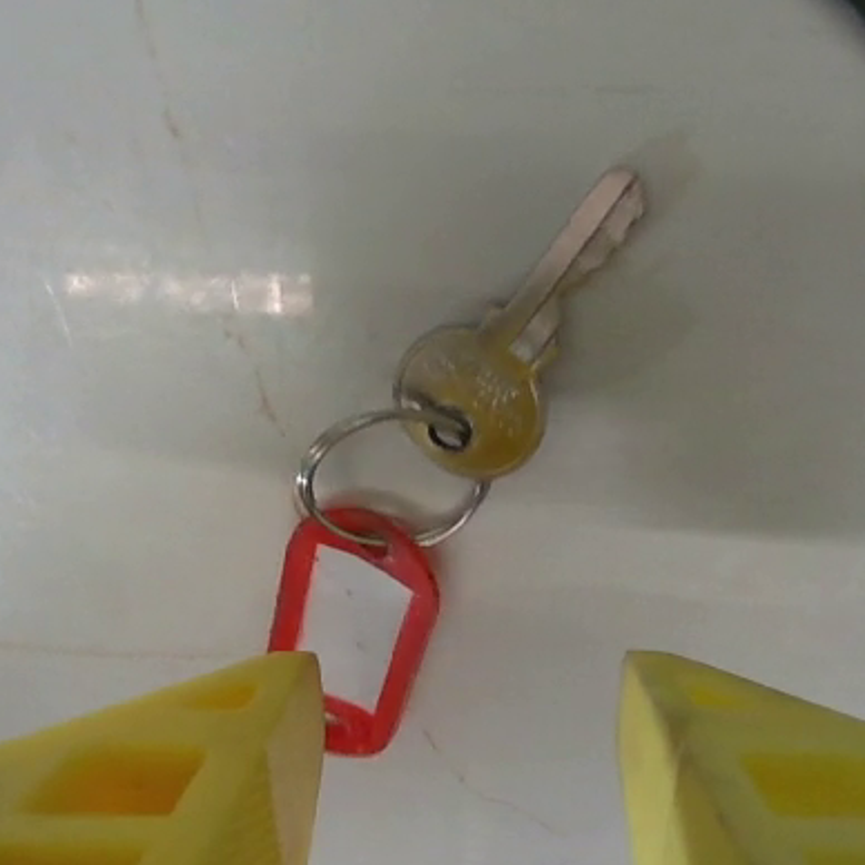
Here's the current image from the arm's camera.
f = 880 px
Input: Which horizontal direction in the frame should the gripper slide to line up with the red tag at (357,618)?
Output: left
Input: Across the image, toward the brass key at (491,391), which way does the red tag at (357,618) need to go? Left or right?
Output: right
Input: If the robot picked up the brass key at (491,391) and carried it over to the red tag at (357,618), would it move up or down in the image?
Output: down
